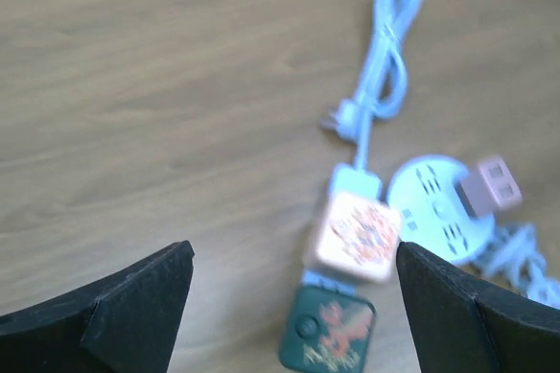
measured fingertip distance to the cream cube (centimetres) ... 13
